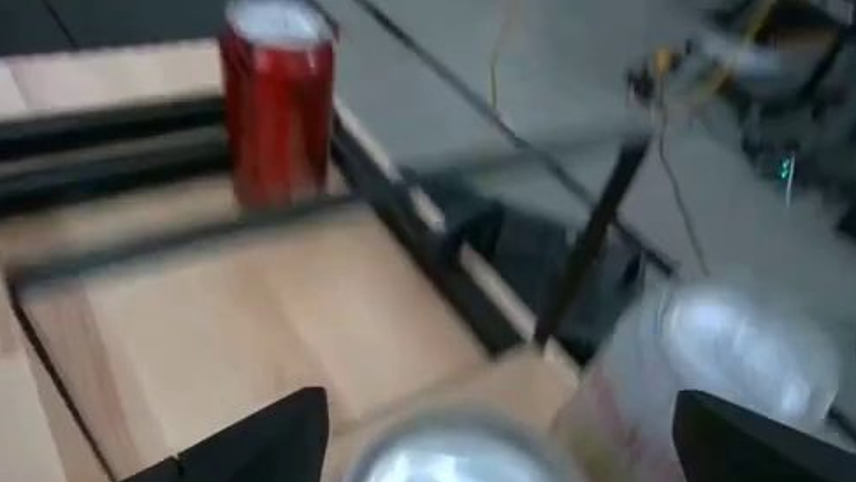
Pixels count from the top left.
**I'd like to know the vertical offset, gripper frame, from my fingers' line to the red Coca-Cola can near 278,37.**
Up by 8.9 cm.

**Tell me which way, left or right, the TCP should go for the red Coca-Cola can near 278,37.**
Left.

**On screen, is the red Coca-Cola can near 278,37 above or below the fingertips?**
Above.

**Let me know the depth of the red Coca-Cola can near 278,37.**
31.3 cm.

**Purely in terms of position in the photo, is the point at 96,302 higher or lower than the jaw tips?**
Higher.

